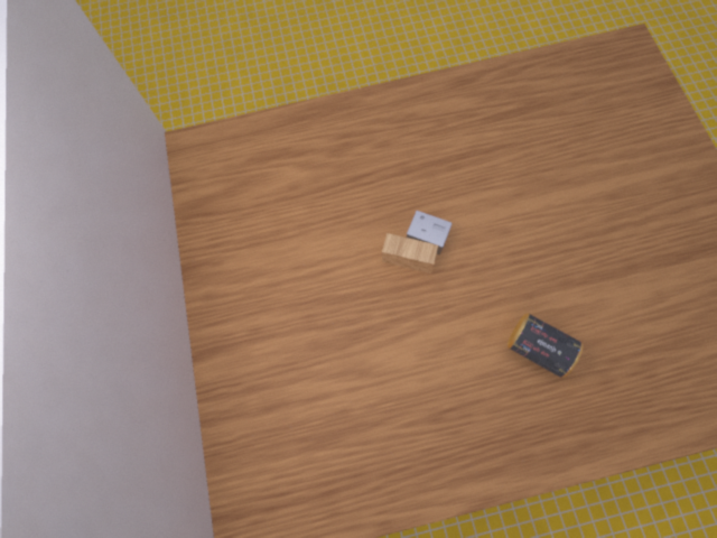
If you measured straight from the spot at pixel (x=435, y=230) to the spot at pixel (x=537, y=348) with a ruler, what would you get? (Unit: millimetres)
290mm.

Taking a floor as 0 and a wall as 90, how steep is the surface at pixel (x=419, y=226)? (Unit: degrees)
1 deg.

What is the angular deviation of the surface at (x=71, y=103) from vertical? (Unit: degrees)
0 deg.

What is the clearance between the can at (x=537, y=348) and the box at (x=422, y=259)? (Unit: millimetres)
190mm.

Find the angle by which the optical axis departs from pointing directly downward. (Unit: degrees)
20 deg.

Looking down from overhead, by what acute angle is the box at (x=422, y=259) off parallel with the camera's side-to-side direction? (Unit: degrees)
15 deg.

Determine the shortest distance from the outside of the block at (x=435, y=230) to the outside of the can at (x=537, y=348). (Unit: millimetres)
197mm.

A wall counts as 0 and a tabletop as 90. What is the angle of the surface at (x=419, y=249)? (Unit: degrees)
90 deg.

